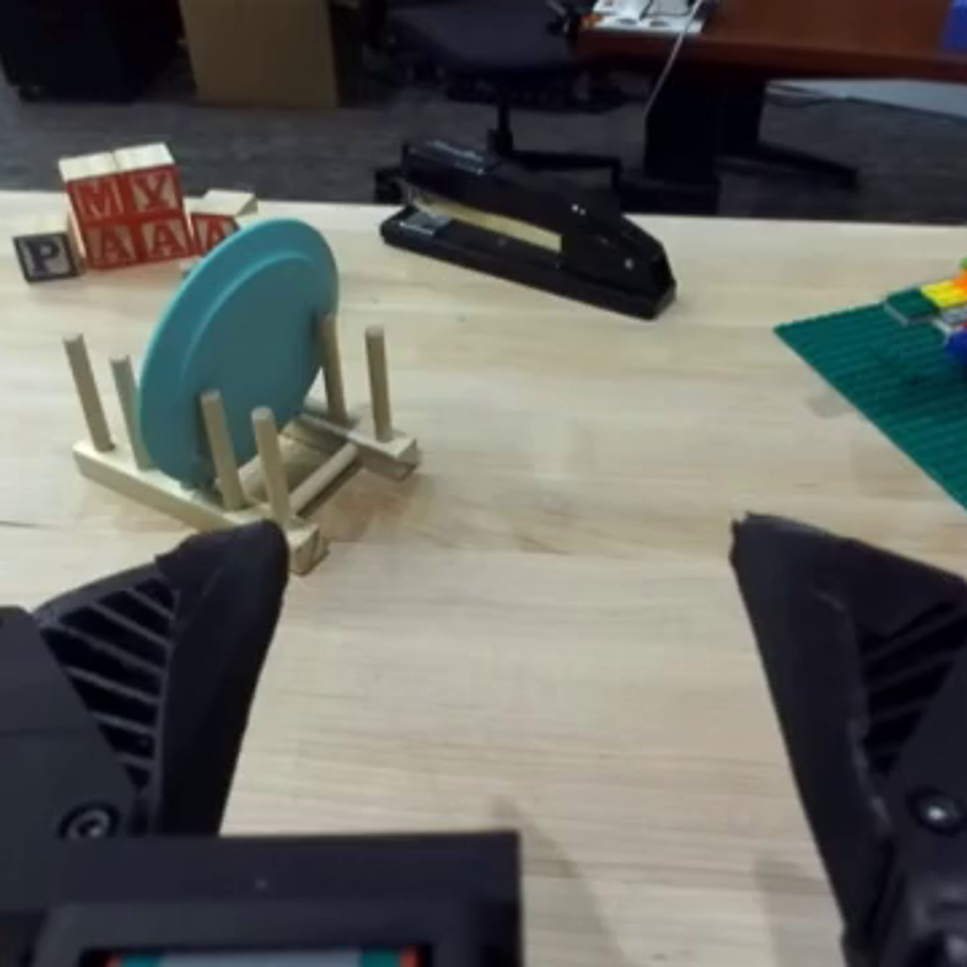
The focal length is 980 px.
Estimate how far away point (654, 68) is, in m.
1.293
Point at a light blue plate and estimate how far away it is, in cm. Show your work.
Pixel: (232, 347)
Edge pixels: (174, 477), (300, 225)
Span in pixels = sqrt((300 - 174)^2 + (477 - 225)^2) = 282 px
Actual span ≈ 10.8 cm
Depth = focal length * actual span / span in pixels = 980 * 10.8 / 282 = 37.5 cm
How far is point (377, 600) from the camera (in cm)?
38.0
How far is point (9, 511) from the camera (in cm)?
41.8
